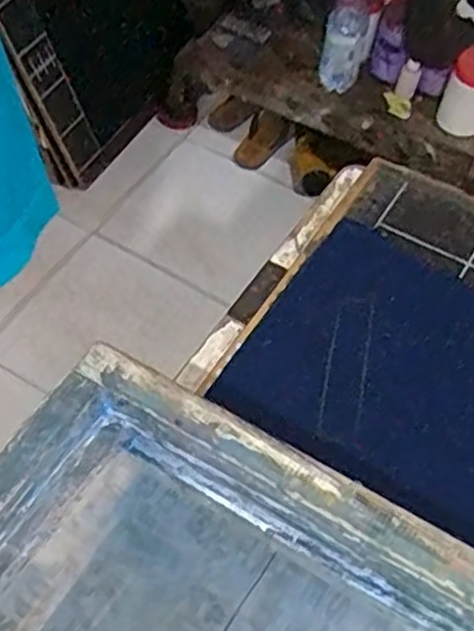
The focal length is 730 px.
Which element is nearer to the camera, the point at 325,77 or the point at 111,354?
the point at 111,354

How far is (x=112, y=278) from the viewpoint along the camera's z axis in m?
1.651

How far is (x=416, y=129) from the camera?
5.396 ft

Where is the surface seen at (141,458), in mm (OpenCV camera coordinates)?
(-81, 122, 608)

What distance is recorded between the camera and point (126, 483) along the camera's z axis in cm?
59.5

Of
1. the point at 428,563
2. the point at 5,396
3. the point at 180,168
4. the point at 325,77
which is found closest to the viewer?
the point at 428,563

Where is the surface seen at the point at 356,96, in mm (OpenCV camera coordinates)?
(258, -477, 1643)

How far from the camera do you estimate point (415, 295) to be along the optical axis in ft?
2.407

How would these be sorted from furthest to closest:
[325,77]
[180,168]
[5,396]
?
[180,168]
[325,77]
[5,396]

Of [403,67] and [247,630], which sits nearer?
[247,630]

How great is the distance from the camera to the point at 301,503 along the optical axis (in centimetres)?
55.2

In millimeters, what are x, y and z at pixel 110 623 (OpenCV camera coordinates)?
(-94, 230, 526)

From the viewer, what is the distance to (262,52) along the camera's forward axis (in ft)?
5.960

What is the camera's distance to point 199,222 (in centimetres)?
178.3

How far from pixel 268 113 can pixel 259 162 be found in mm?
120

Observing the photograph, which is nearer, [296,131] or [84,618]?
[84,618]

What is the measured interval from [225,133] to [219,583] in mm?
1486

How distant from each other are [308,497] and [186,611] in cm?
12.6

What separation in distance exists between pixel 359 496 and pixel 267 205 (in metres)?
1.330

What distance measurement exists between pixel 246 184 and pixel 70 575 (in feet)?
4.682

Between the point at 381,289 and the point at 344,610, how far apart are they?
0.319 meters

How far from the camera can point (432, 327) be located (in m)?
0.712

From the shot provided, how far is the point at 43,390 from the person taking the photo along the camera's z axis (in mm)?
1479
